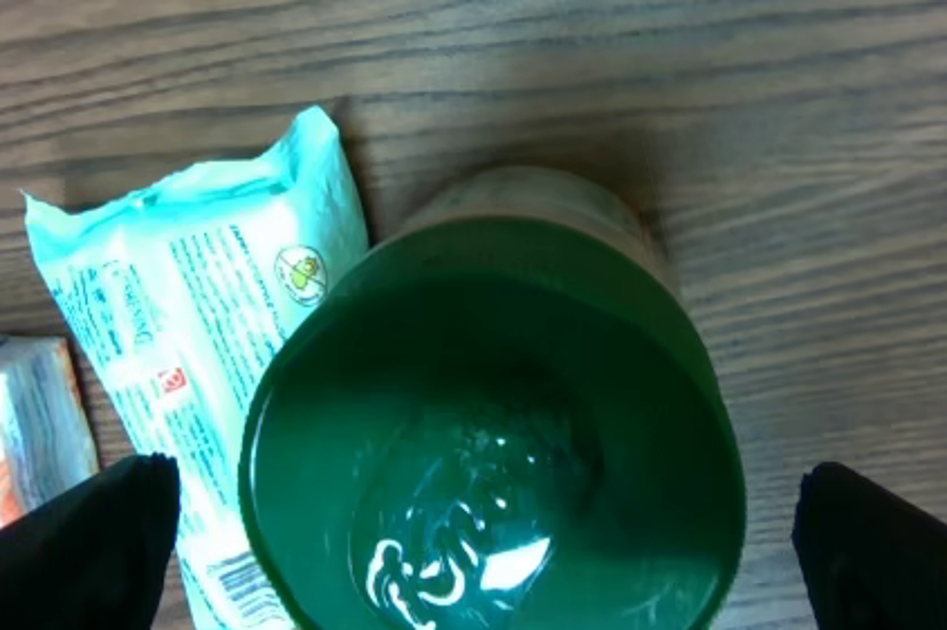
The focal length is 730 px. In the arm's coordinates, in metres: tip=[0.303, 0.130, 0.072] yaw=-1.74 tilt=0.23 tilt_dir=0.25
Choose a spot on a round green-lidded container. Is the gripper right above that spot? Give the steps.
Round green-lidded container: pixel (492, 487)
Where the gripper would land: (487, 497)
Gap right in the picture: about 0.001 m
Gap up in the picture: about 0.002 m
Picture right, in the arm's axes = (cos(yaw), sin(yaw)) = (cos(-1.74), sin(-1.74)) = (-0.168, -0.986)
Picture up, in the arm's axes = (-sin(yaw), cos(yaw)) = (0.986, -0.168)
Move = gap right * picture right + gap up * picture up = 0.001 * (-0.168, -0.986) + 0.002 * (0.986, -0.168) = (0.002, -0.001) m
Goal = tip + move = (0.303, 0.130) + (0.002, -0.001) = (0.305, 0.129) m
Length of the move = sqrt(0.002^2 + (-0.001)^2) = 0.002 m
Lined up (within 0.02 m)? 0.002 < 0.02, so yes
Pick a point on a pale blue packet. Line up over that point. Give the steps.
Pale blue packet: pixel (194, 267)
Where the gripper would land: (487, 497)
Gap right in the picture: about -0.069 m
Gap up in the picture: about 0.013 m
Picture right, in the arm's axes = (cos(yaw), sin(yaw)) = (cos(-1.74), sin(-1.74)) = (-0.168, -0.986)
Picture up, in the arm's axes = (-sin(yaw), cos(yaw)) = (0.986, -0.168)
Move = gap right * picture right + gap up * picture up = -0.069 * (-0.168, -0.986) + 0.013 * (0.986, -0.168) = (0.024, 0.066) m
Goal = tip + move = (0.303, 0.130) + (0.024, 0.066) = (0.327, 0.196) m
Length of the move = sqrt(0.024^2 + 0.066^2) = 0.070 m
Lined up before moving (within 0.02 m)? 0.070 >= 0.02, so no
